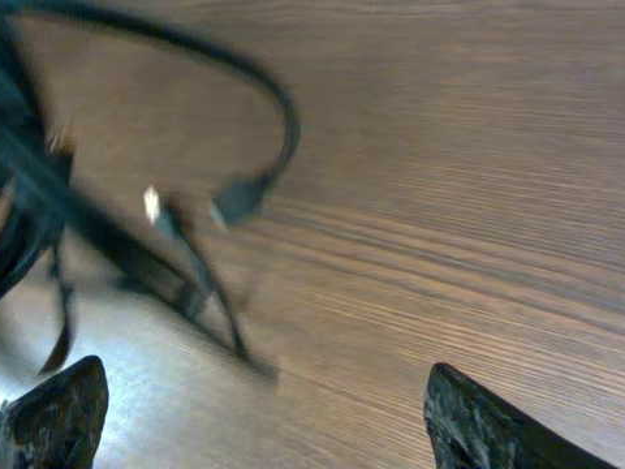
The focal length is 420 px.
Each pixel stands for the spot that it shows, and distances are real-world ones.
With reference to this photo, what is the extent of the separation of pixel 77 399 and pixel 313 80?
0.844 feet

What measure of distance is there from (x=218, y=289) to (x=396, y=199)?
13.1 cm

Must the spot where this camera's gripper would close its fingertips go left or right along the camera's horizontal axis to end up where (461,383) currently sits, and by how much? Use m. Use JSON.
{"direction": "right", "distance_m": 0.038}

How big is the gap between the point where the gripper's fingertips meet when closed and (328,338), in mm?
166

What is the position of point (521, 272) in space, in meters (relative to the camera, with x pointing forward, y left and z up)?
(0.233, -0.109, -0.020)

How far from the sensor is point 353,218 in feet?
0.868

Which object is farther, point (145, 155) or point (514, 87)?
point (145, 155)

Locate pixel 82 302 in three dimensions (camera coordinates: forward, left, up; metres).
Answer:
(0.319, 0.183, -0.054)

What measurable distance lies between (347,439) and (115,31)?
0.373 meters

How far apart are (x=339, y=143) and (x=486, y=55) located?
9.8 cm

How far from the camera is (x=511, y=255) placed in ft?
0.774

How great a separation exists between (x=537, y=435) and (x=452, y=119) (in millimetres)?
220

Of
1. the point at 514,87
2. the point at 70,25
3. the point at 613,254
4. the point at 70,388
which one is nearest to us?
the point at 70,388

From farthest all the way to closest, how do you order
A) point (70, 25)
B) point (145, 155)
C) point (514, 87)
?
point (70, 25) → point (145, 155) → point (514, 87)

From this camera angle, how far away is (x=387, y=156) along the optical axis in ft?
0.869

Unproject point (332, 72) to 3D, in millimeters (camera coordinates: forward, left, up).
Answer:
(286, -13, 109)

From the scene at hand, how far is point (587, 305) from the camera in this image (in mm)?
222

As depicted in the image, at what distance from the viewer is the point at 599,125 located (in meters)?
0.234

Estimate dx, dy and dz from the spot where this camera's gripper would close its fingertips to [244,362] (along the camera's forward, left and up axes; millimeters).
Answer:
(176, 35, -49)

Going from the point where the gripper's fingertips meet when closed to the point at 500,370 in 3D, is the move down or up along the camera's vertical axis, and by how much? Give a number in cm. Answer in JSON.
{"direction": "down", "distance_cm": 3.6}

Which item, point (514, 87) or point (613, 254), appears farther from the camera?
point (514, 87)

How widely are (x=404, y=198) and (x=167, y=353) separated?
0.624ft

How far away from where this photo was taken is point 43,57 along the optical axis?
382mm

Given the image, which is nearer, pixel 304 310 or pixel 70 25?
pixel 304 310

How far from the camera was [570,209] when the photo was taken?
0.231 m

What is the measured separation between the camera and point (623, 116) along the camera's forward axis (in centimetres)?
23.2

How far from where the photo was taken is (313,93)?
0.943 ft
